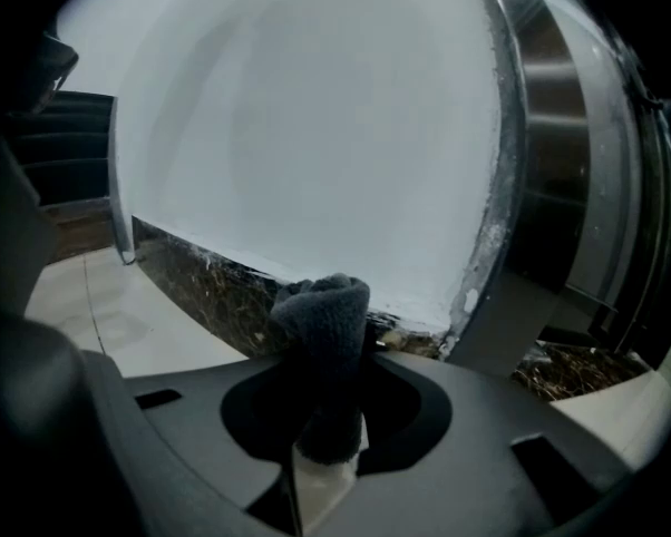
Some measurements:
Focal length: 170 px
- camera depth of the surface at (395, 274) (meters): 0.126
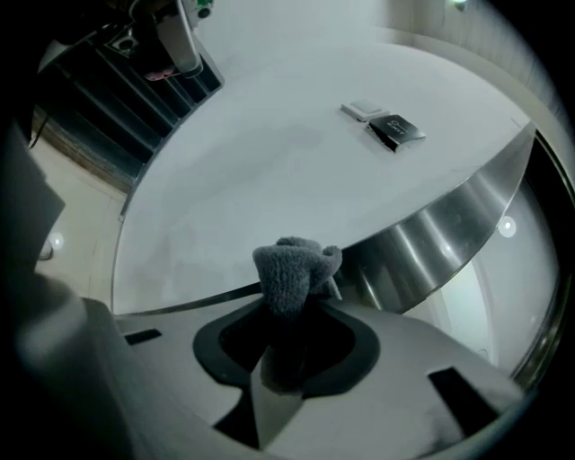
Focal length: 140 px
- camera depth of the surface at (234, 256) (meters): 0.185
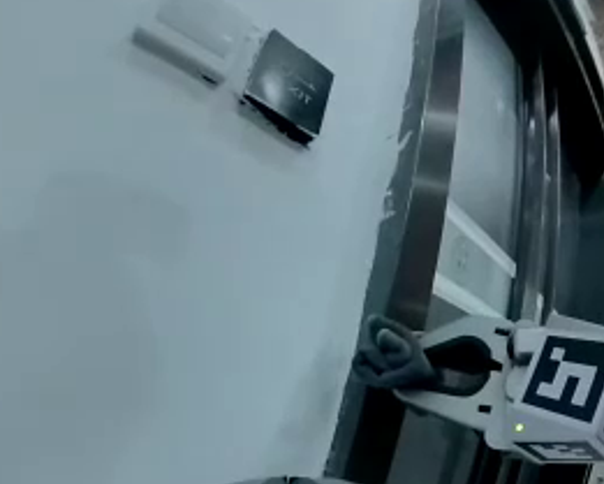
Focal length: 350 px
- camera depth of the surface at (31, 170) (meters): 0.202
